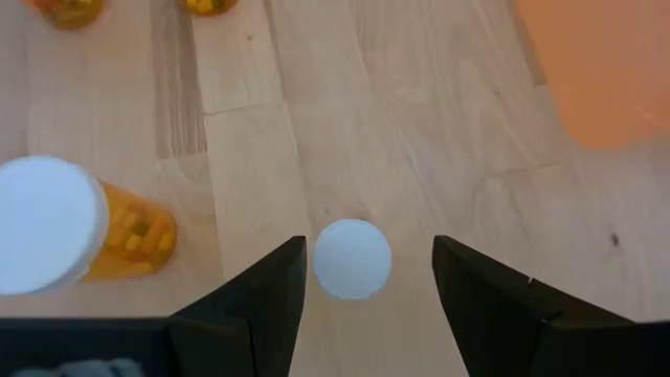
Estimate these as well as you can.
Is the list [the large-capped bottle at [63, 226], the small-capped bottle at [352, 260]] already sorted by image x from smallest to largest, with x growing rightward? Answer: Yes
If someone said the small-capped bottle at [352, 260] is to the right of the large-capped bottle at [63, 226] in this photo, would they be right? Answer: Yes
